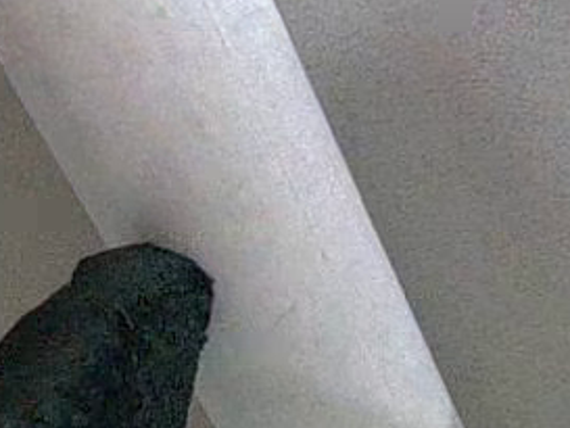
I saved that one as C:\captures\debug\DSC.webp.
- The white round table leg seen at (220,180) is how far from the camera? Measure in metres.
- 0.104 m
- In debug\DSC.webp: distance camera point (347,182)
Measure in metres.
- 0.120 m
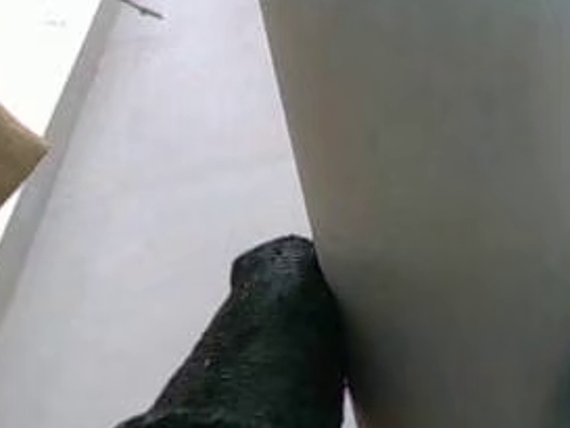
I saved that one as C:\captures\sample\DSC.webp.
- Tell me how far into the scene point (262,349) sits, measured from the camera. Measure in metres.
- 0.077 m
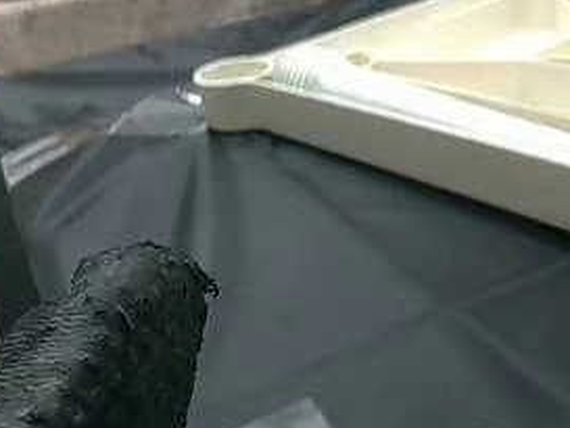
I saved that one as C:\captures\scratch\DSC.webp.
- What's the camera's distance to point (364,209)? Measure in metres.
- 0.438 m
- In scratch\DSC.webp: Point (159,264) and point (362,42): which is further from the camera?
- point (362,42)
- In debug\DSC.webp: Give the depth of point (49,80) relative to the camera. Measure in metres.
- 0.101 m
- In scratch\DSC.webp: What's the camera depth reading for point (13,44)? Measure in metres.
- 1.064 m
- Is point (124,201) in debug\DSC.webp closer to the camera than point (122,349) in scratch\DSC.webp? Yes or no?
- no
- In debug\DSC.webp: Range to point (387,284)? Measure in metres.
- 0.123 m
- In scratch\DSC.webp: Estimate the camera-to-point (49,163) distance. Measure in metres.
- 0.573 m
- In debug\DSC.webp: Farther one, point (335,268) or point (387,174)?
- point (387,174)
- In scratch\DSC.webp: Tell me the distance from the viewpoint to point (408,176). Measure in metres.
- 0.459 m
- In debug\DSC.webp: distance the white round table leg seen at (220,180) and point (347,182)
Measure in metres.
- 0.023 m
